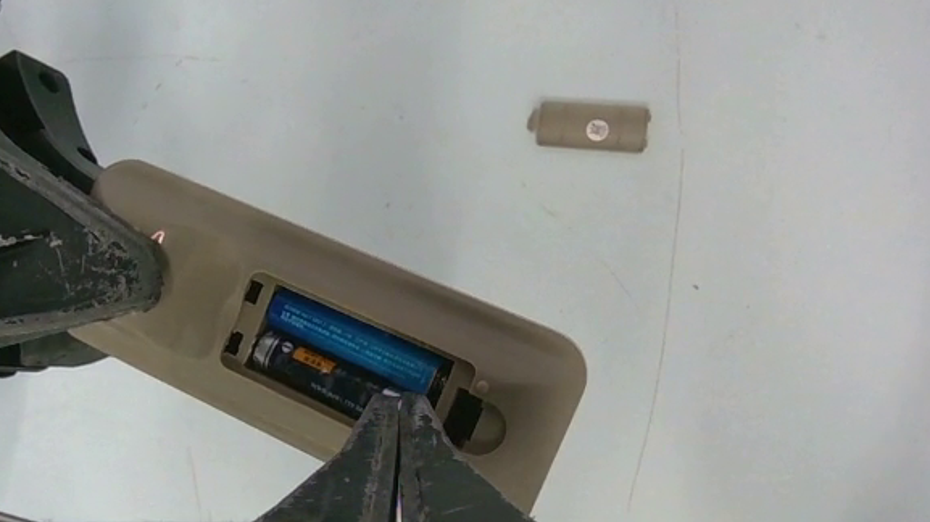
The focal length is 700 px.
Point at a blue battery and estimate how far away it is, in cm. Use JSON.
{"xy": [406, 364], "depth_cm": 15.6}
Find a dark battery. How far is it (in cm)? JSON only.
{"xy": [331, 381], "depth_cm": 16.1}
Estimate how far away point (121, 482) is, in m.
0.439
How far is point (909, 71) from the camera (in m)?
0.331
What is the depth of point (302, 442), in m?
0.163
